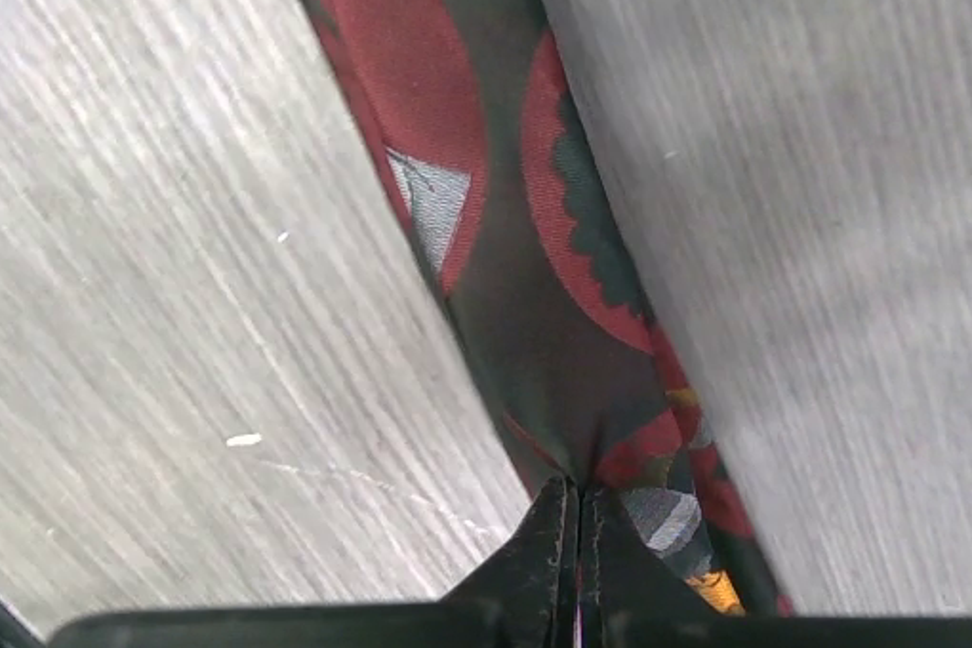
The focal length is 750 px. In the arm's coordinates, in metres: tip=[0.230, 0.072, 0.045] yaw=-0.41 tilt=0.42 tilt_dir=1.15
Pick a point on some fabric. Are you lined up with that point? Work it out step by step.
Fabric: pixel (439, 48)
Going straight down, the gripper lands at: (584, 449)
Error right in the picture: about -0.028 m
Error up in the picture: about 0.082 m
Picture right, in the arm's axes = (cos(yaw), sin(yaw)) = (cos(-0.41), sin(-0.41)) = (0.917, -0.399)
Picture up, in the arm's axes = (-sin(yaw), cos(yaw)) = (0.399, 0.917)
Move = error right * picture right + error up * picture up = -0.028 * (0.917, -0.399) + 0.082 * (0.399, 0.917) = (0.007, 0.086) m
Goal = tip + move = (0.230, 0.072) + (0.007, 0.086) = (0.237, 0.158) m
Distance to move = sqrt(0.007^2 + 0.086^2) = 0.086 m
Lined up (within 0.02 m)? 0.086 >= 0.02, so no
